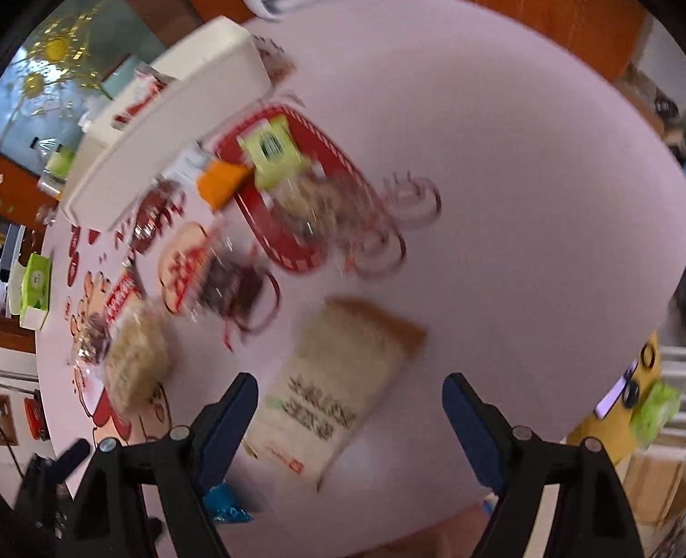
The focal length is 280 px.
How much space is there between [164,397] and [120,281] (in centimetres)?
12.9

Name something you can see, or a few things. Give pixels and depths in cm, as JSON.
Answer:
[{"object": "pink table", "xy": [530, 214], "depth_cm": 15.8}]

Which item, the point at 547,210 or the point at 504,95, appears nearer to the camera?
the point at 547,210

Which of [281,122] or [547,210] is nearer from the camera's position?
[547,210]

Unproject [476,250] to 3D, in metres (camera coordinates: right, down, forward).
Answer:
(0.084, -0.019, 0.161)

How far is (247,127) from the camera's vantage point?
0.245 m

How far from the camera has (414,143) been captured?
0.634ft

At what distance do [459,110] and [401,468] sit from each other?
0.276 metres

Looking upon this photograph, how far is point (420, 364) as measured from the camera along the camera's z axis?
150 mm

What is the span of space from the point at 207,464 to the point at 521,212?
0.706ft

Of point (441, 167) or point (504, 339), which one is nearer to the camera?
point (504, 339)

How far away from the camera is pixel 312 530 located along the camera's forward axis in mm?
130

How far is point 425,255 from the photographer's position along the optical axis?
0.167 meters

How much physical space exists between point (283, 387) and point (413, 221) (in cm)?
13.1

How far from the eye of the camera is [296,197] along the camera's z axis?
0.541ft

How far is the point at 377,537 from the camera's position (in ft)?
0.394

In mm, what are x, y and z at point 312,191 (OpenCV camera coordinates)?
(-19, -53, 163)

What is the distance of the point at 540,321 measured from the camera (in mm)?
138
